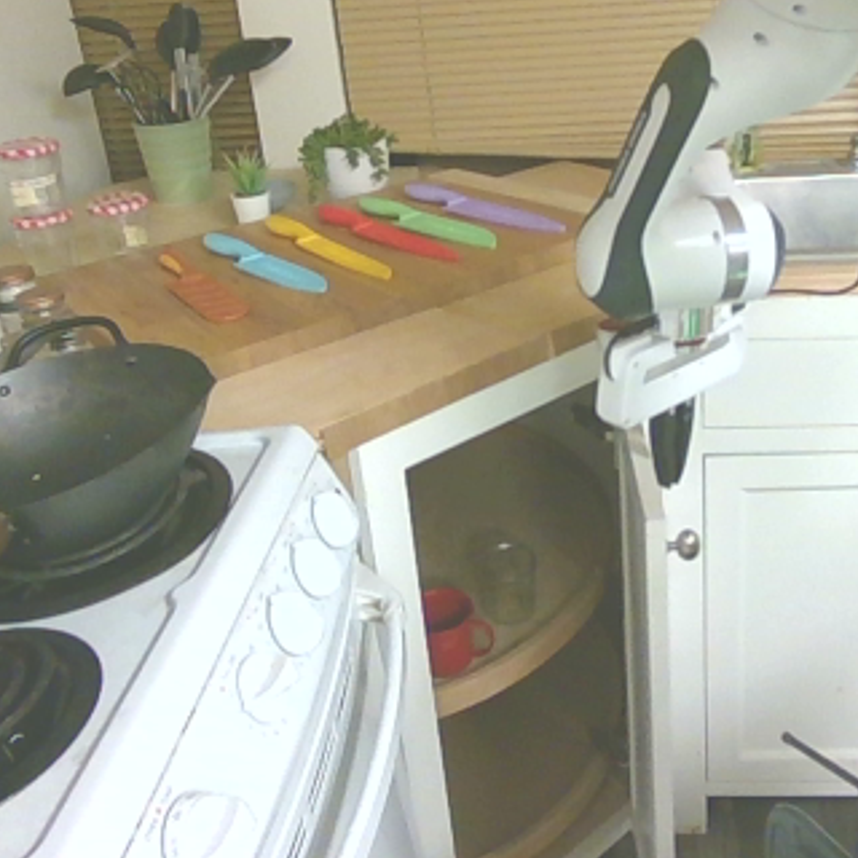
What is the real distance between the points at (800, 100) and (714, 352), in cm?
37.0
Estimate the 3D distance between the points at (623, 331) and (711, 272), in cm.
13.1
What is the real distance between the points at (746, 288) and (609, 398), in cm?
17.4
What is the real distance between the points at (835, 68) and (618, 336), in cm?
33.8
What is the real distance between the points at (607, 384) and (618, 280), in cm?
16.0
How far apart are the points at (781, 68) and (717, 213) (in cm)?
18.2
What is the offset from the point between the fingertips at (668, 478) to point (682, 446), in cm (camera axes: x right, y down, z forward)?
1.1, -3.6, -1.7
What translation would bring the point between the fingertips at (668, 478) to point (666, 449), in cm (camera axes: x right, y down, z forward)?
-0.7, -3.4, -2.9
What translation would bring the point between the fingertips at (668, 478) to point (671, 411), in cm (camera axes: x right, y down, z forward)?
-0.3, -7.4, -4.6
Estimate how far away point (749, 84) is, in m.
0.75
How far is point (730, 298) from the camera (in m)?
0.91
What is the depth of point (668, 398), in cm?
103.7
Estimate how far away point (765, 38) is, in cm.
72.7
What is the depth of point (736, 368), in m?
1.11
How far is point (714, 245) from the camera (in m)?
0.88
